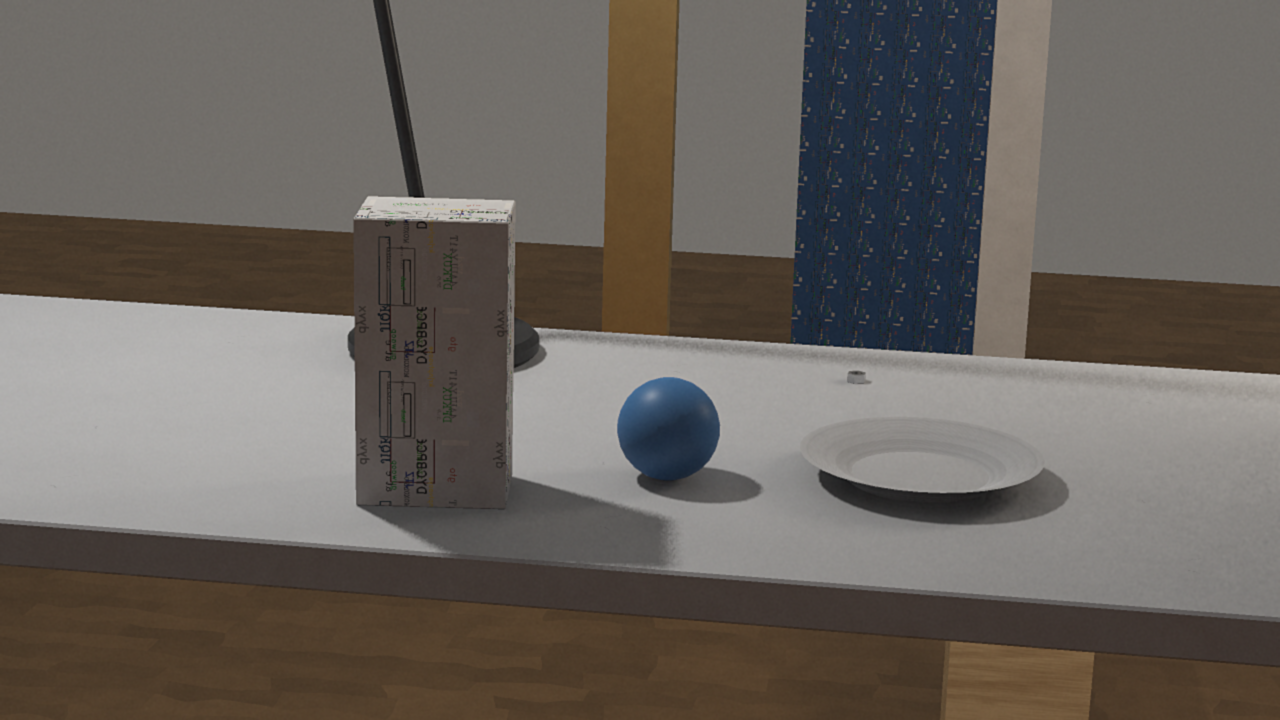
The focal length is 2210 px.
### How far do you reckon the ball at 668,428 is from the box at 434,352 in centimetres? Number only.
16

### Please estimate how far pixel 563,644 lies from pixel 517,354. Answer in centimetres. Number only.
185

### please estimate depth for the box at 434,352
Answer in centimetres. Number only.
134

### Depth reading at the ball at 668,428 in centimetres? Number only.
140

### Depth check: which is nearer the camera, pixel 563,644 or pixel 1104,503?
pixel 1104,503

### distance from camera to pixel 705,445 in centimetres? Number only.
141

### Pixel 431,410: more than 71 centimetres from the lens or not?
yes

